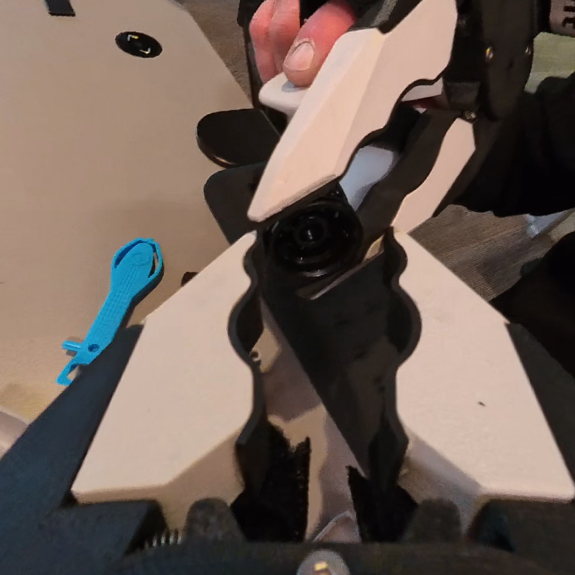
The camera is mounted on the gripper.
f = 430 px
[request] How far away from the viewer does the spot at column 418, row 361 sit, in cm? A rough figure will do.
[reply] 8 centimetres.
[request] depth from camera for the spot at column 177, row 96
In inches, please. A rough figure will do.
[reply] 14 inches.
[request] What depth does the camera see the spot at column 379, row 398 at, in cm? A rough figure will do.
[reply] 24 centimetres.
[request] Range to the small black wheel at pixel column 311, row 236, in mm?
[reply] 133 millimetres.
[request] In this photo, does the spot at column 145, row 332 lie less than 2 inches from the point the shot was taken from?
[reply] No.
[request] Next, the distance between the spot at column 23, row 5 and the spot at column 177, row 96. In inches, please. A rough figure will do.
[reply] 5 inches.
